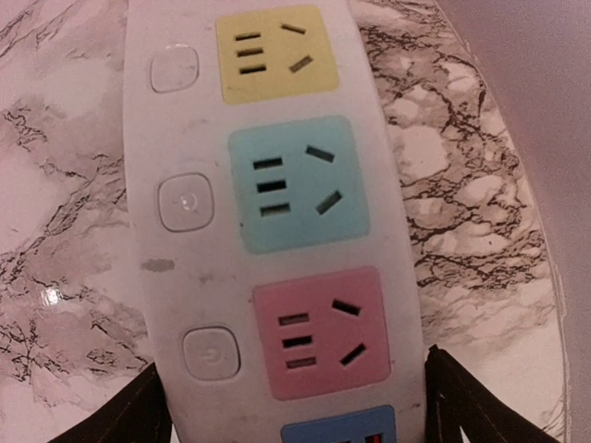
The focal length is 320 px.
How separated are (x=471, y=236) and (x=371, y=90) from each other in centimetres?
7.2

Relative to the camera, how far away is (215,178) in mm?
81

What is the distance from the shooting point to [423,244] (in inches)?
4.50

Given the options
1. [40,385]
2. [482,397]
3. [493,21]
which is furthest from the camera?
[493,21]

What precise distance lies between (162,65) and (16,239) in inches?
4.20

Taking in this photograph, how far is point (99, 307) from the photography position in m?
0.107

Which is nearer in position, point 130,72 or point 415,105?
point 130,72

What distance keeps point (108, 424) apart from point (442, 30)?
191 millimetres

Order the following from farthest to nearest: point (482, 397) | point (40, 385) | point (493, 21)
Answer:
point (493, 21) → point (40, 385) → point (482, 397)

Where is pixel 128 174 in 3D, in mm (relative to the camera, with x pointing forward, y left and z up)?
(81, 47, 13)

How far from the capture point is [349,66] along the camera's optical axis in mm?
85

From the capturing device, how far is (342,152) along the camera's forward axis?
8.3 cm

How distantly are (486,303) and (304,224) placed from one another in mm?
91

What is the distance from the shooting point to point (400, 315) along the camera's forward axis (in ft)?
0.262

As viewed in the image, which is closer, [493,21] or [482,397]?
[482,397]

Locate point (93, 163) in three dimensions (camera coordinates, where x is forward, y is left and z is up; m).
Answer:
(0.111, 0.082, 0.024)

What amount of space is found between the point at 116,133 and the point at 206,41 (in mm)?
57

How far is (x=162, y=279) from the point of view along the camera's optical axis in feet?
0.260

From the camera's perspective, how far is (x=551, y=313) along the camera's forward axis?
11.5cm

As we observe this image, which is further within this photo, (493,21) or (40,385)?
(493,21)

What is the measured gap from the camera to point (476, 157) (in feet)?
0.387

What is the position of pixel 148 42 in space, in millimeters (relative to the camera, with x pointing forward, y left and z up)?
(84, 47, 58)

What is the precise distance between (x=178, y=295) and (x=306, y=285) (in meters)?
0.034
